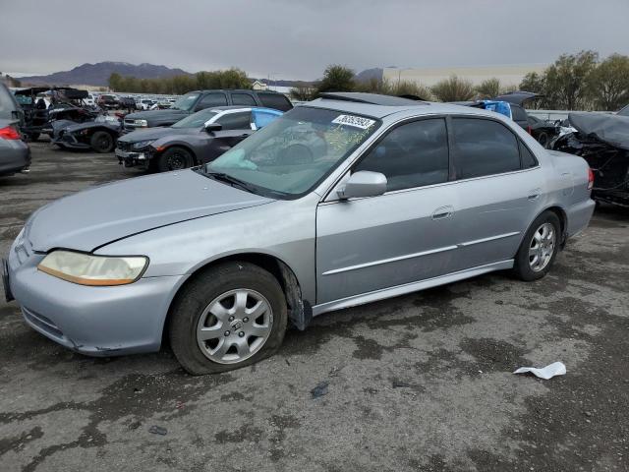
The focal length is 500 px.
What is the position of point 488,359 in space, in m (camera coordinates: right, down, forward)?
(1.14, 0.81, 3.28)

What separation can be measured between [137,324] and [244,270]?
639mm

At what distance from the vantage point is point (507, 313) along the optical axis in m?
3.99

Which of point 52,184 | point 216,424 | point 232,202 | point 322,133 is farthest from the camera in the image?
point 52,184

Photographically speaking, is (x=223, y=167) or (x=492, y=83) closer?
(x=223, y=167)

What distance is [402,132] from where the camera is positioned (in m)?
3.58

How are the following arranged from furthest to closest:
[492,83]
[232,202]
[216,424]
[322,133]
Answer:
[492,83] → [322,133] → [232,202] → [216,424]

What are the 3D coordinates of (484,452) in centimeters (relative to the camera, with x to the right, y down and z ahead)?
(82, 104, 241)

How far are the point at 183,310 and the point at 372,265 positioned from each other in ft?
4.22

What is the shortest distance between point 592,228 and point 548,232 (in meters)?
2.86

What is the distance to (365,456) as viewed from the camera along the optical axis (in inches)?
92.5

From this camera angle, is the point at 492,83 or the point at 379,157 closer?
the point at 379,157

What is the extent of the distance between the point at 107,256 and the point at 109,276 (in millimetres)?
110

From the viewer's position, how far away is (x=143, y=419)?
8.41ft

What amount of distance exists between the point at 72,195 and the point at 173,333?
161 centimetres

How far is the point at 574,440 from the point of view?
253 centimetres

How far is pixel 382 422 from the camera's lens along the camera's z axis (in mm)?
2600

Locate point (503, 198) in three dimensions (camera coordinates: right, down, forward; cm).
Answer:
(151, -30, 400)

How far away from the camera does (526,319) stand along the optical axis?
12.8 ft

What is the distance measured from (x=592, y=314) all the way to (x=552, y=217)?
0.95 meters

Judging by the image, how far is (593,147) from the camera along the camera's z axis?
7.49m

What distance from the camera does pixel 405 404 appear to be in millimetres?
2756
